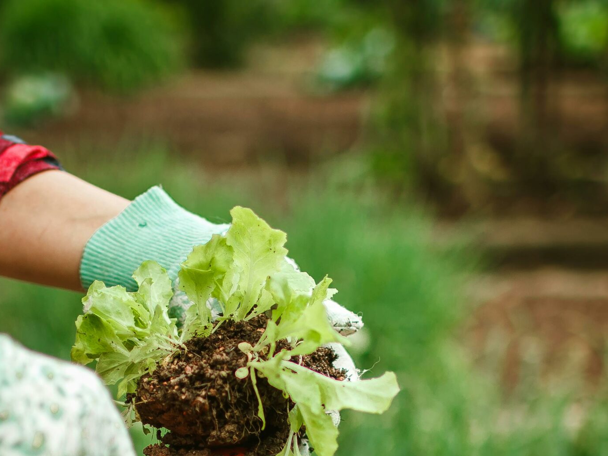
What's the depth of the clump of soil in this frame? Roughly is fine. Write numbers in words.
twenty-nine inches
